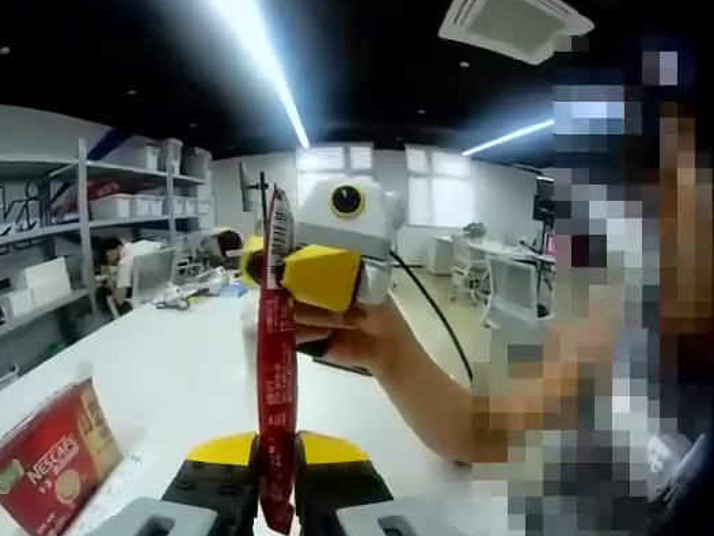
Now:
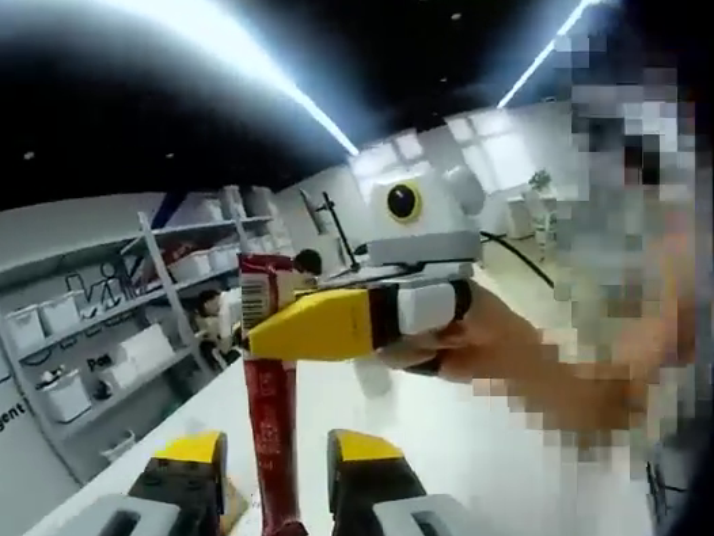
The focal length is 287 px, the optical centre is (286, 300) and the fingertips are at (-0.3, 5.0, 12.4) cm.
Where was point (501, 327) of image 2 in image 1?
[390, 325]
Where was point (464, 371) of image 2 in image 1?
[353, 357]
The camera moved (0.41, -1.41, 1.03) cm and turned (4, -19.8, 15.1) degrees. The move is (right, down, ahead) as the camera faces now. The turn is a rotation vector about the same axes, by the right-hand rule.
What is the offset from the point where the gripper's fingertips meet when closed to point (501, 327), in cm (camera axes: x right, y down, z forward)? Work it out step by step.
Same point in image 1: (390, 325)
Lens distortion: too large to triangulate
Depth by eye ≈ 14.8 cm
Right of the camera ≈ 14.1 cm
Down from the camera ≈ 1.8 cm
Offset = (right, down, depth) - fingertips = (14.1, 1.8, 14.8) - (-0.3, 5.0, 12.4) = (14.4, -3.2, 2.4) cm
If I closed now, would that point be between the fingertips? no
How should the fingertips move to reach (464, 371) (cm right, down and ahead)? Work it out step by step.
Same point in image 1: (353, 357)
Lens distortion: too large to triangulate
Depth by eye ≈ 17.5 cm
Right of the camera ≈ 13.0 cm
Down from the camera ≈ 5.1 cm
Offset = (right, down, depth) - fingertips = (13.0, 5.1, 17.5) - (-0.3, 5.0, 12.4) = (13.3, 0.1, 5.1) cm
If I closed now, would that point be between the fingertips? no
